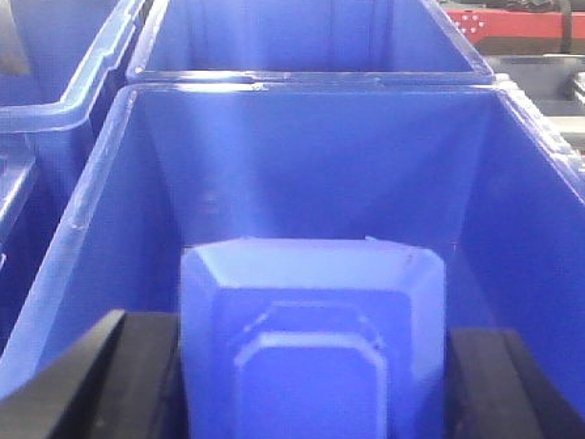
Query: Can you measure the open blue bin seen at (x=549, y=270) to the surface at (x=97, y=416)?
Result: 43.9 cm
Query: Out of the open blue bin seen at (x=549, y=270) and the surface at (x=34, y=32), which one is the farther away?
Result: The surface at (x=34, y=32) is the more distant one.
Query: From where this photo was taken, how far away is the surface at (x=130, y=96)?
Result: About 55.7 cm from the camera.
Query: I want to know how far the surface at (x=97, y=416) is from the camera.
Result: About 8.8 cm from the camera.
